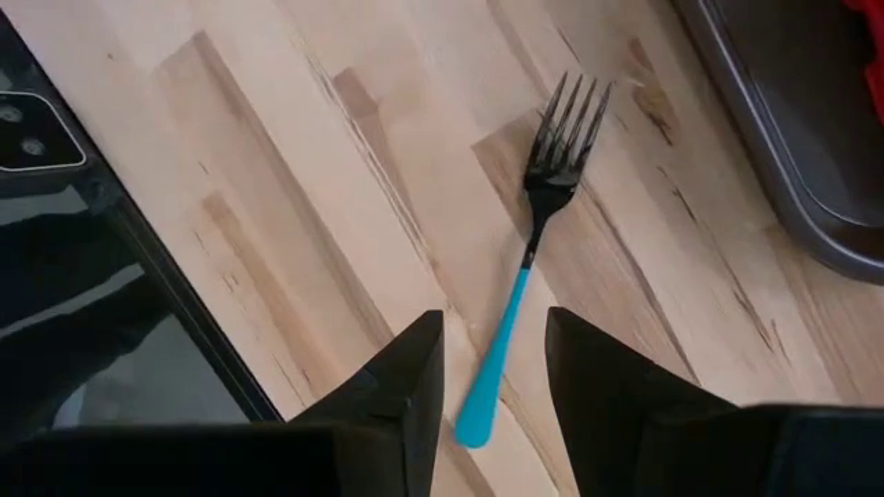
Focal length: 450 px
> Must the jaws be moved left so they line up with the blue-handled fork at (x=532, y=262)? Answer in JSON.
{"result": false}
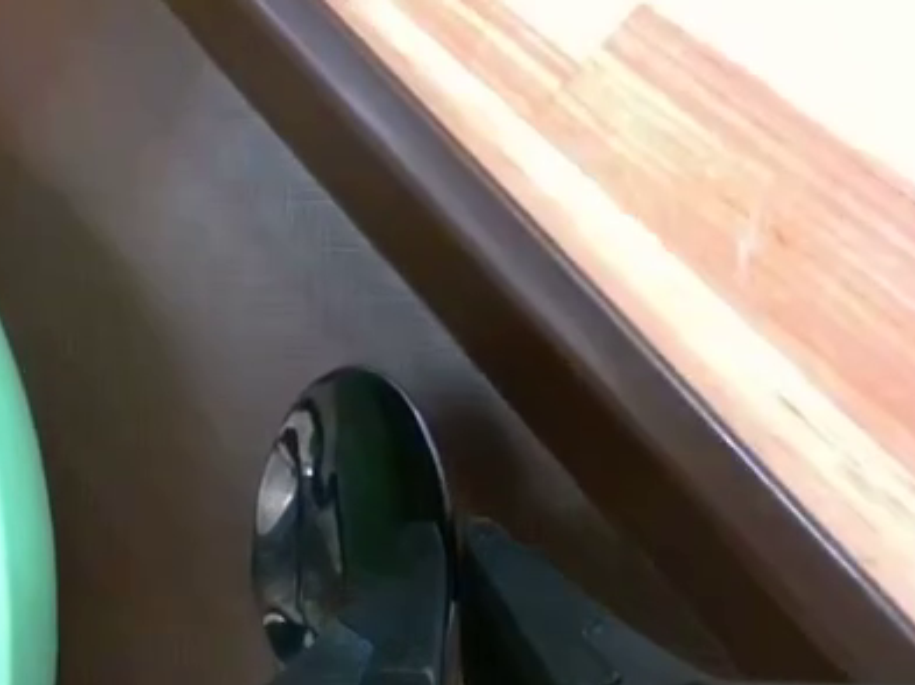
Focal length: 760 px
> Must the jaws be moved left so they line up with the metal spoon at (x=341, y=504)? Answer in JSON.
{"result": true}
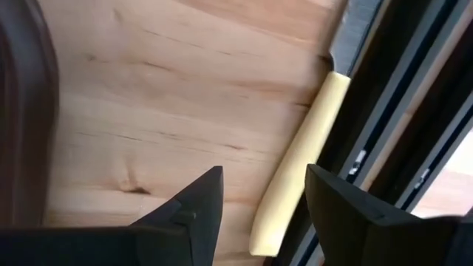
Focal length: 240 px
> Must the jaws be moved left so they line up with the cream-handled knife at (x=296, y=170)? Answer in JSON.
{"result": false}
